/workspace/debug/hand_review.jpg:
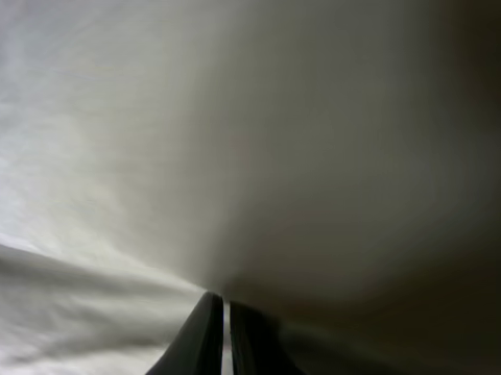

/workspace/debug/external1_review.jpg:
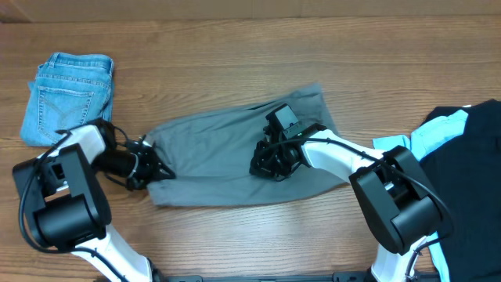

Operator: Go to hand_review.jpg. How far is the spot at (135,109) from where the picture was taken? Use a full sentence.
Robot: Looking through the camera, the spot at (135,109) is about 9.6 cm away.
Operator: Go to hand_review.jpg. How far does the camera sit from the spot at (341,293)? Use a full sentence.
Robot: The spot at (341,293) lies at roughly 8.3 cm from the camera.
